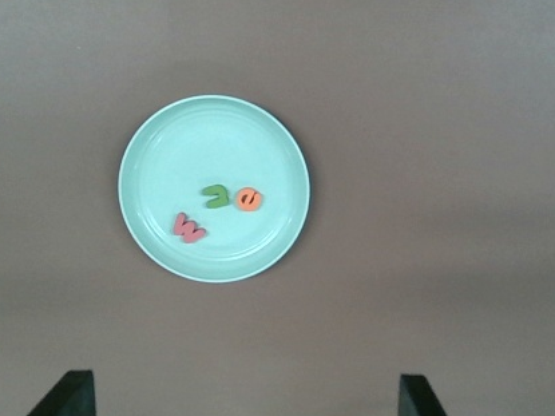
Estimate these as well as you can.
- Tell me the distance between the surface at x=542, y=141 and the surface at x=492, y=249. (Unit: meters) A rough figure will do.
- 0.13 metres
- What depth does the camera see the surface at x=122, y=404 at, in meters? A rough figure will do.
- 0.62 metres
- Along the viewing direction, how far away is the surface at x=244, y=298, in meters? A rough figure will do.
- 0.59 metres
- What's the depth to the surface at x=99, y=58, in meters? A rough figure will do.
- 0.53 metres
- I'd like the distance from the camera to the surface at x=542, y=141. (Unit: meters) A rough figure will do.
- 0.54 metres
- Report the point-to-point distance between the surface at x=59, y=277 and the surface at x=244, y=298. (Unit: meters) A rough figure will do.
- 0.21 metres
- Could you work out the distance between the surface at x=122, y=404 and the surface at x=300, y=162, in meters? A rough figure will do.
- 0.36 metres
